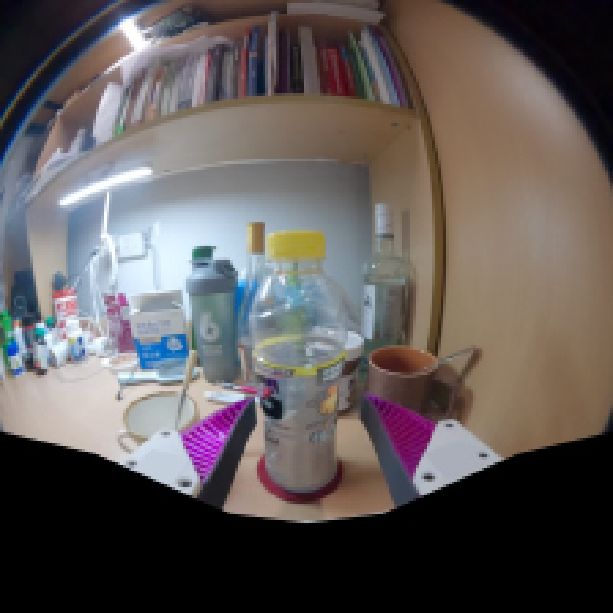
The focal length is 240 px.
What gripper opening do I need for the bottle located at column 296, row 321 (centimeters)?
roughly 6.4 cm
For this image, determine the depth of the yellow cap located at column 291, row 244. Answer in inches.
roughly 6.0 in
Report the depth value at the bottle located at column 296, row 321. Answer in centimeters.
roughly 14.9 cm
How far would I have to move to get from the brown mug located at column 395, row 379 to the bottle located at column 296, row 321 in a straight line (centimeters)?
roughly 17.5 cm
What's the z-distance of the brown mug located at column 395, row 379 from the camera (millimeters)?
roughly 261 mm
